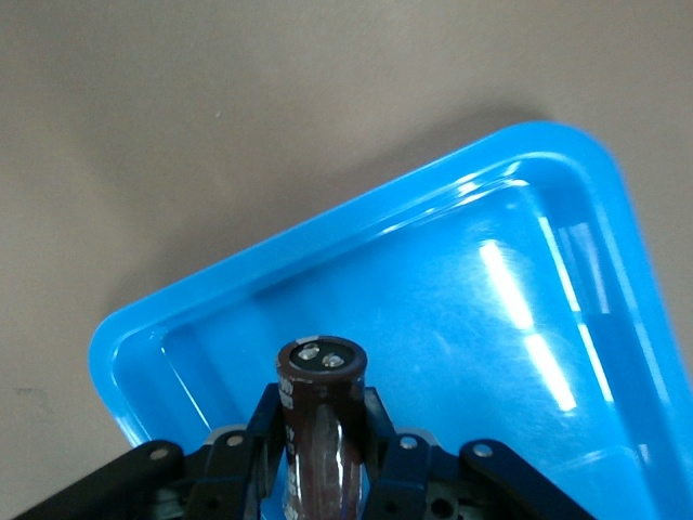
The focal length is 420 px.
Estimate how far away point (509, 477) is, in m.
0.100
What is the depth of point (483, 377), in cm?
22.0
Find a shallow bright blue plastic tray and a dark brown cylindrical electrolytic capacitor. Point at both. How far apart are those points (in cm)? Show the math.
Shallow bright blue plastic tray: pixel (489, 281), depth ≈ 20.7 cm
Dark brown cylindrical electrolytic capacitor: pixel (321, 368), depth ≈ 13.1 cm
Gap in the image plane ≈ 8.2 cm
Depth gap = 20.7 - 13.1 = 7.6 cm
Straight-line distance = sqrt(gap in the image plane^2 + depth gap^2) = sqrt(8.2^2 + 7.6^2) = 11.2 cm
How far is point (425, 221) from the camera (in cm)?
20.2
